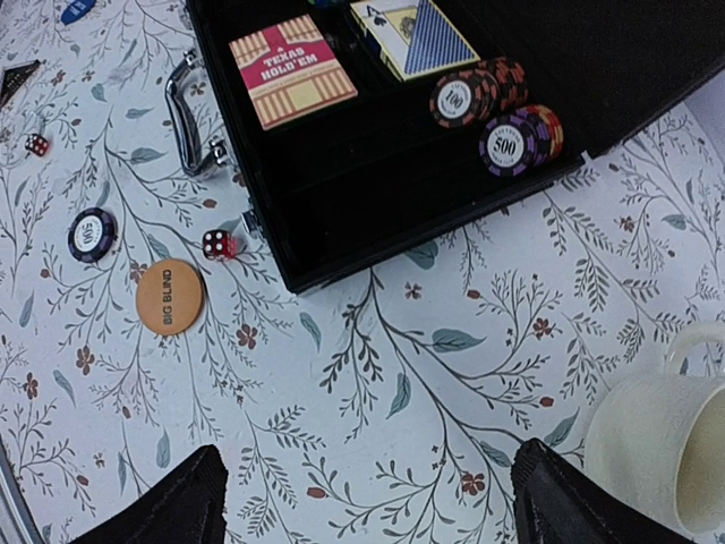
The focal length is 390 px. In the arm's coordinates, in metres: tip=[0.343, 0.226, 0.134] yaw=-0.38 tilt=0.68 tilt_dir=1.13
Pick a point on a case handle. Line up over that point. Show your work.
Case handle: at (195, 164)
Spot straight below the gripper: (358, 410)
Error right in the image: about -0.108 m
Error up in the image: about 0.154 m
Image right, in the arm's axes = (cos(yaw), sin(yaw)) = (cos(-0.38), sin(-0.38)) = (0.929, -0.371)
Image up, in the arm's axes = (-sin(yaw), cos(yaw)) = (0.371, 0.929)
Move = error right * image right + error up * image up = -0.108 * (0.929, -0.371) + 0.154 * (0.371, 0.929) = (-0.043, 0.183) m
New position = tip + move = (0.343, 0.226) + (-0.043, 0.183) = (0.300, 0.409) m
Distance to move = sqrt((-0.043)^2 + 0.183^2) = 0.188 m
Lined up already (within 0.02 m)? 0.188 >= 0.02, so no
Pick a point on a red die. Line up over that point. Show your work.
Red die: at (218, 244)
Spot straight below the gripper: (358, 410)
Error right in the image: about -0.082 m
Error up in the image: about 0.095 m
Image right, in the arm's axes = (cos(yaw), sin(yaw)) = (cos(-0.38), sin(-0.38)) = (0.929, -0.371)
Image up, in the arm's axes = (-sin(yaw), cos(yaw)) = (0.371, 0.929)
Move = error right * image right + error up * image up = -0.082 * (0.929, -0.371) + 0.095 * (0.371, 0.929) = (-0.041, 0.119) m
New position = tip + move = (0.343, 0.226) + (-0.041, 0.119) = (0.302, 0.345) m
Distance to move = sqrt((-0.041)^2 + 0.119^2) = 0.126 m
Lined up already (within 0.02 m)? 0.126 >= 0.02, so no
